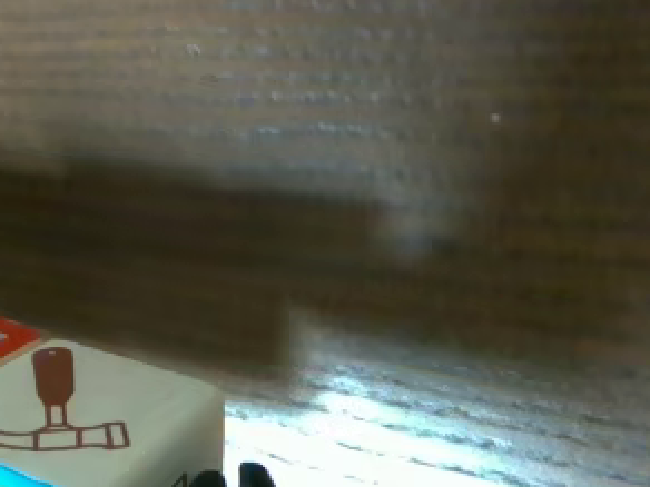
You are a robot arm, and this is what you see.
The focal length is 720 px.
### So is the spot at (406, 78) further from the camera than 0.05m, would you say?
Yes

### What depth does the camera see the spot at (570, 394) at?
0.115m from the camera.

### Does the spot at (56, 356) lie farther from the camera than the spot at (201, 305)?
No

